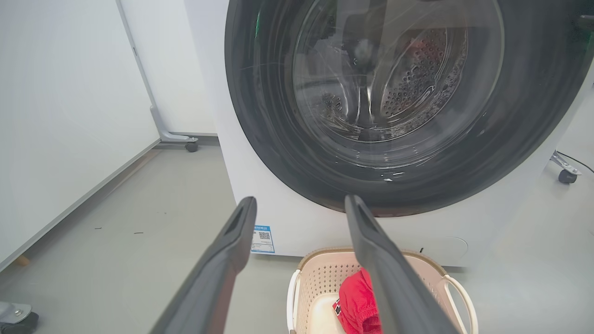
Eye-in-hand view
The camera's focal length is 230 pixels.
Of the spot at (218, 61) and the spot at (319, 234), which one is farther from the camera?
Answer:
the spot at (319, 234)
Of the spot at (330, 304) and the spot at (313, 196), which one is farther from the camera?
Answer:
the spot at (330, 304)
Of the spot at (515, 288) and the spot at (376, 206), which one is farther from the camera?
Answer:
the spot at (515, 288)
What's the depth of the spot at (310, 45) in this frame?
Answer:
around 13.6 inches
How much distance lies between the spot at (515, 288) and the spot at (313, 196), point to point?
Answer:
around 25.6 inches
